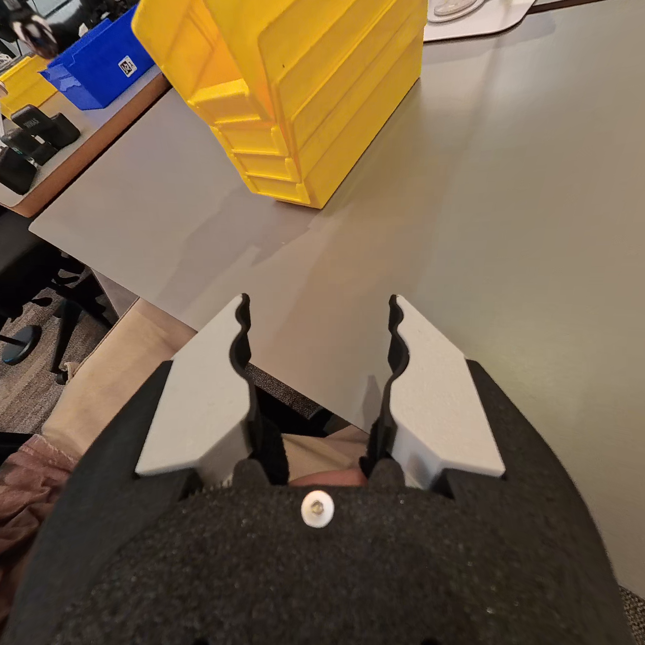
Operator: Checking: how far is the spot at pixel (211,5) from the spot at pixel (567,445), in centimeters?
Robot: 34 centimeters.
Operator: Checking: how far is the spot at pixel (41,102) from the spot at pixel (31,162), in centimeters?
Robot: 74 centimeters.
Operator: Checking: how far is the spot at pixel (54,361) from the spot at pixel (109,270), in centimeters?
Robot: 125 centimeters.
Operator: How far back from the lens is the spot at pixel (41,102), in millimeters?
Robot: 1129 millimeters.
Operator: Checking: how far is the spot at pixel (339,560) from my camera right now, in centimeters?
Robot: 4 centimeters.
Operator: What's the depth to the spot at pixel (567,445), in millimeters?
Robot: 158 millimeters.
